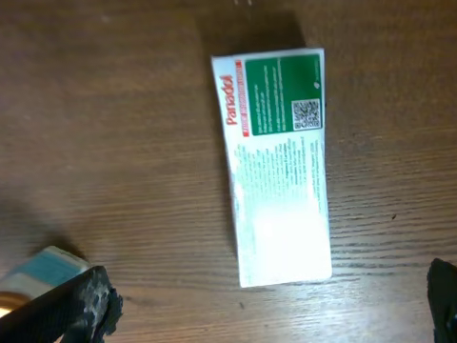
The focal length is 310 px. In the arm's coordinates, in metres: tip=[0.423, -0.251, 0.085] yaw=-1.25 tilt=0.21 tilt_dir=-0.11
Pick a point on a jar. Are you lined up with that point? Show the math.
Jar: pixel (21, 281)
Where the gripper would land: (245, 209)
Gap right in the picture ≈ -0.113 m
Gap up in the picture ≈ -0.035 m
Picture right, in the arm's axes = (cos(yaw), sin(yaw)) = (cos(-1.25), sin(-1.25)) = (0.315, -0.949)
Picture up, in the arm's axes = (-sin(yaw), cos(yaw)) = (0.949, 0.315)
Move = gap right × picture right + gap up × picture up = -0.113 × (0.315, -0.949) + (-0.035) × (0.949, 0.315) = (-0.069, 0.096) m
New position = tip + move = (0.423, -0.251) + (-0.069, 0.096) = (0.354, -0.155) m
Length of the move = √((-0.069)² + 0.096²) = 0.118 m
Lined up (within 0.02 m)? 0.118 ≥ 0.02, so no
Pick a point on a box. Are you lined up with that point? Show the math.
Box: pixel (278, 167)
Where the gripper would land: (245, 209)
Gap right in the picture ≈ 0.017 m
Gap up in the picture ≈ 0.022 m
Picture right, in the arm's axes = (cos(yaw), sin(yaw)) = (cos(-1.25), sin(-1.25)) = (0.315, -0.949)
Picture up, in the arm's axes = (-sin(yaw), cos(yaw)) = (0.949, 0.315)
Move = gap right × picture right + gap up × picture up = 0.017 × (0.315, -0.949) + 0.022 × (0.949, 0.315) = (0.026, -0.009) m
New position = tip + move = (0.423, -0.251) + (0.026, -0.009) = (0.449, -0.260) m
Length of the move = √(0.026² + (-0.009)²) = 0.028 m
Lined up (within 0.02 m)? 0.028 ≥ 0.02, so no
